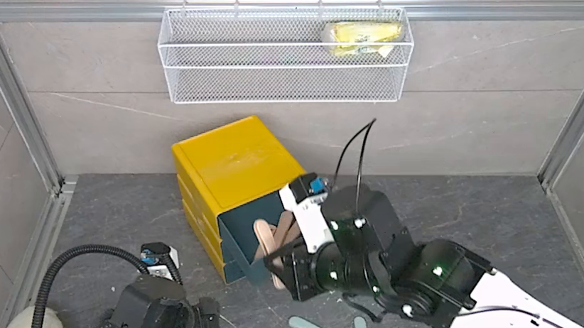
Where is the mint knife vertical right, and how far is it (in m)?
(360, 324), 0.977 m
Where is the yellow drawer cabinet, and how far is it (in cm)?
(219, 168), 94.7 cm
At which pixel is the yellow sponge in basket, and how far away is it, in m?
(348, 38), 0.865 m
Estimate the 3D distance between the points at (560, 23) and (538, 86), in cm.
13.5
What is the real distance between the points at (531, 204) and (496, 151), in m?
0.145
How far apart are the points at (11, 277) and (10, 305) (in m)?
0.061
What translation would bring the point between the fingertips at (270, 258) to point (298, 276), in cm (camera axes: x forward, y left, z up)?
-10.2, -3.5, -1.4
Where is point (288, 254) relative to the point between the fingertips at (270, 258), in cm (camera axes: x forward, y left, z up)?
-10.7, -2.3, 1.2
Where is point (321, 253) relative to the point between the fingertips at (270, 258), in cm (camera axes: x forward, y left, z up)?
-10.0, -6.2, 1.4
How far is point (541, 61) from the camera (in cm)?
103.9
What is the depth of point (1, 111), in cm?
107.3
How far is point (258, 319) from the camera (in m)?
0.995
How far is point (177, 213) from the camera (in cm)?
115.7
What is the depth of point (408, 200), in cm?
119.1
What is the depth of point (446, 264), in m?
0.501
